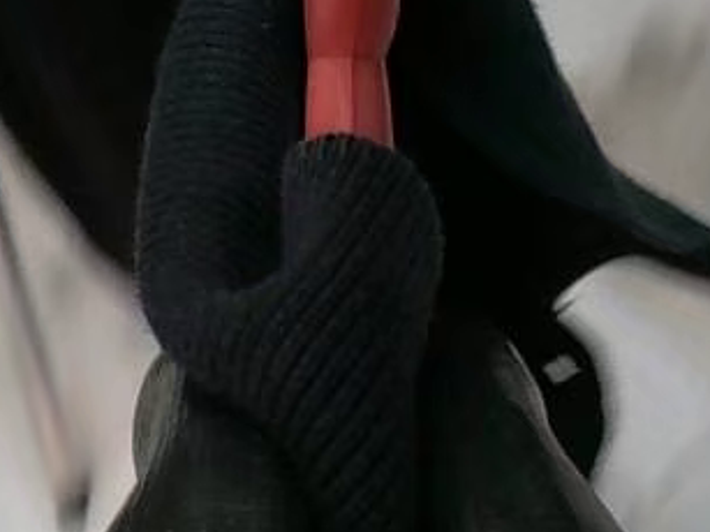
Query: Is the point at 653,10 nearer to the camera than the point at 246,84, or the other way round? Use a full sentence.
Result: Of the point at 246,84 and the point at 653,10, the lower depth value goes to the point at 246,84.
Query: What depth does the camera see the point at 243,79 at? Use a full sentence.
Result: From the look of it, the point at 243,79 is 3.3in from the camera.
Query: Is the point at 223,26 in front of the point at 405,461, as seen from the camera? Write 1 for yes and 0 for no.
Result: 0
Query: How distant is the point at 243,79 from the point at 653,10? Use a full sentence.
Result: A string stretched from the point at 653,10 to the point at 243,79 would measure 39.3in.
Query: Say the depth of the point at 297,359. Use a full sentence.
Result: Along the camera's viewing axis, the point at 297,359 is 2.4in out.
Query: Give me the direct distance from the point at 246,84 to the point at 181,179. Use a full sentence.
Result: The point at 246,84 and the point at 181,179 sit about 0.4in from each other.
Query: What's the camera's distance to the point at 181,179? Use a full sentence.
Result: Seen from the camera, the point at 181,179 lies at a depth of 3.2in.
